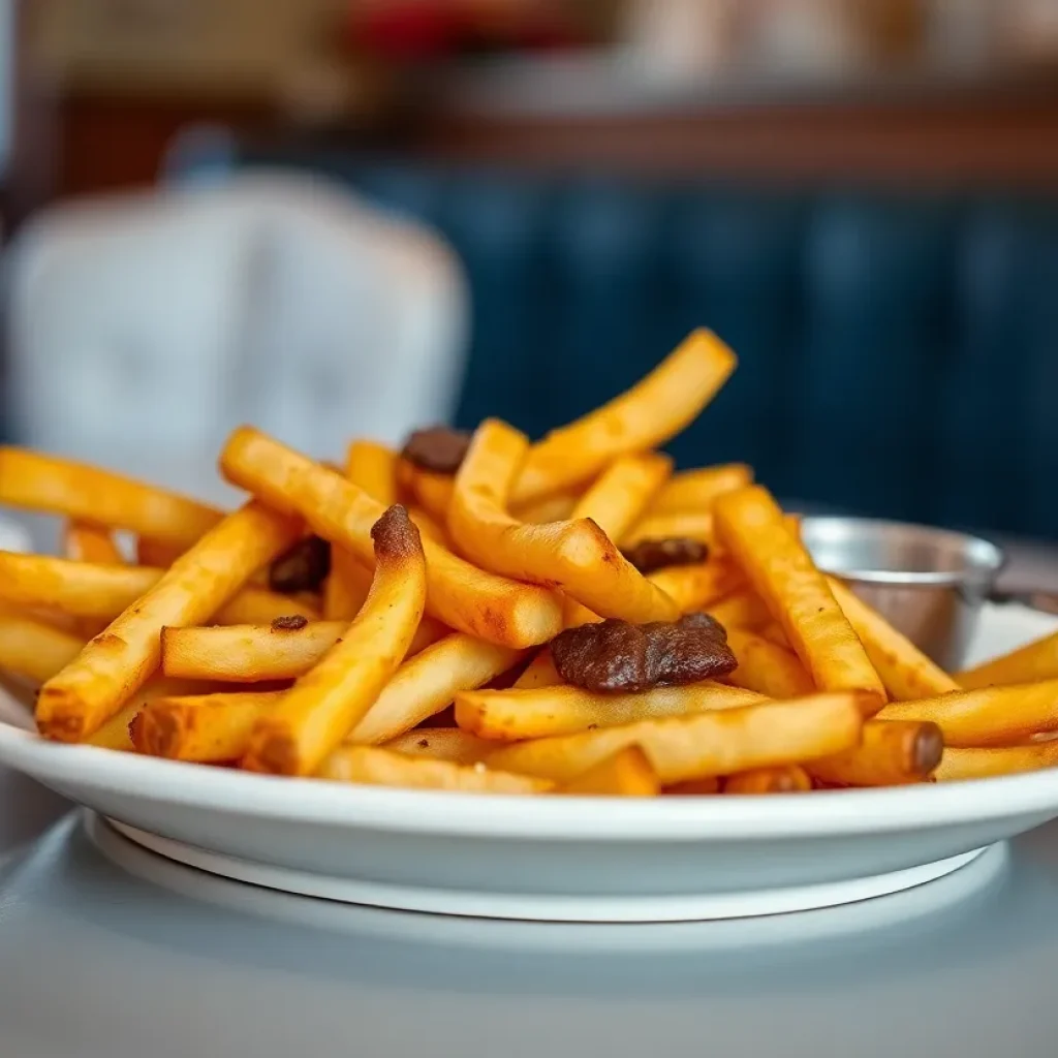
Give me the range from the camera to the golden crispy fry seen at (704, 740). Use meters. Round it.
Looks like 0.53 m.

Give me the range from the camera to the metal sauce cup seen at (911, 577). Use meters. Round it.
Looks like 0.71 m.

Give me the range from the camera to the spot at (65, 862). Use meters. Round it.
Looks like 0.58 m.

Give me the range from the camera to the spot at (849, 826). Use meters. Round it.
Looks like 0.51 m.

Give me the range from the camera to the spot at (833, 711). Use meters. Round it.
Looks like 0.52 m.

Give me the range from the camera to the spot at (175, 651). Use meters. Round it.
Looks like 0.55 m.

